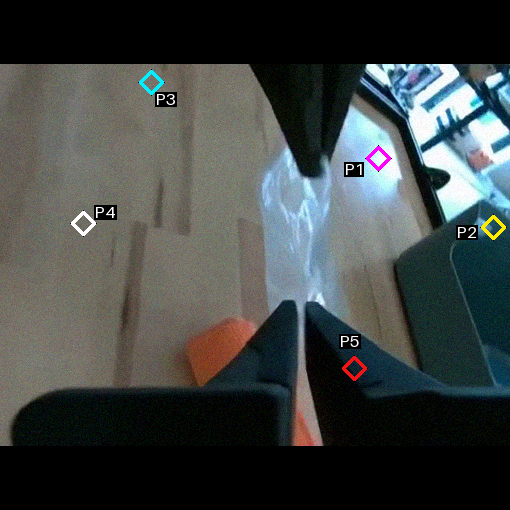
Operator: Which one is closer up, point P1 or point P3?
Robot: Point P3
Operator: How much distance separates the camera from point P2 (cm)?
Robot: Roughly 43.5 cm
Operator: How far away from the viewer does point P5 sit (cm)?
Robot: Roughly 6.3 cm
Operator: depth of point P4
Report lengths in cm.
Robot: Roughly 21.5 cm
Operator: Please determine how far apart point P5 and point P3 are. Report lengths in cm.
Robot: Roughly 31.7 cm
